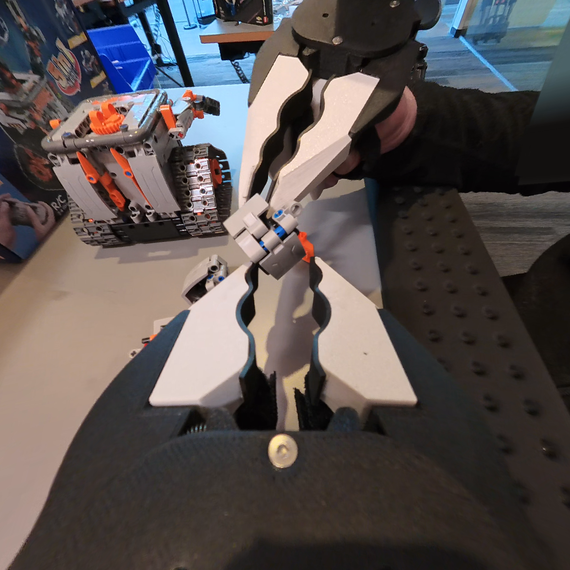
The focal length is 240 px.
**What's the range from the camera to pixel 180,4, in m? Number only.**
3.681

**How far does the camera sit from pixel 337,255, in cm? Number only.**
25.2

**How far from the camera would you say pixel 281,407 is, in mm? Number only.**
178

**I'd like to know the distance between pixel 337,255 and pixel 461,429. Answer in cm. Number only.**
20.7

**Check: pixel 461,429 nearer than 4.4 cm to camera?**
No

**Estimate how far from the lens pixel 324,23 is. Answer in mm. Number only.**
143

